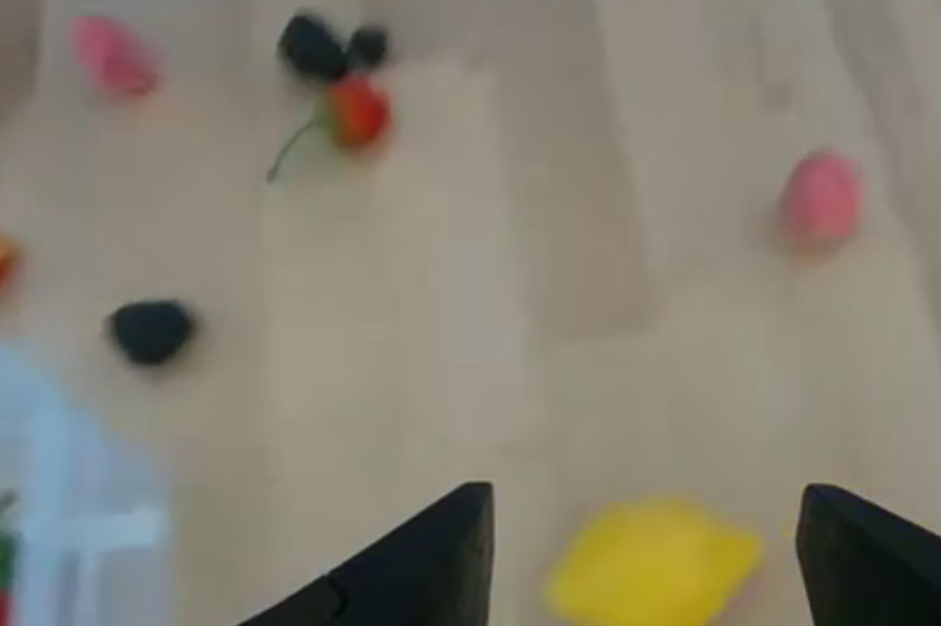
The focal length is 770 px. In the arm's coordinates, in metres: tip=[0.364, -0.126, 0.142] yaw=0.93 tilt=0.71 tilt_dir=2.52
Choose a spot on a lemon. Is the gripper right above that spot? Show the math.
Lemon: at (653, 574)
Where the gripper would land: (605, 598)
Error right in the picture: about 0.013 m
Error up in the picture: about 0.006 m
Picture right, in the arm's axes = (cos(yaw), sin(yaw)) = (cos(0.93), sin(0.93)) = (0.598, 0.802)
Picture up, in the arm's axes = (-sin(yaw), cos(yaw)) = (-0.802, 0.598)
Move = error right * picture right + error up * picture up = 0.013 * (0.598, 0.802) + 0.006 * (-0.802, 0.598) = (0.003, 0.014) m
Goal = tip + move = (0.364, -0.126) + (0.003, 0.014) = (0.367, -0.112) m
Length of the move = sqrt(0.003^2 + 0.014^2) = 0.014 m
Lined up (within 0.02 m)? 0.014 < 0.02, so yes
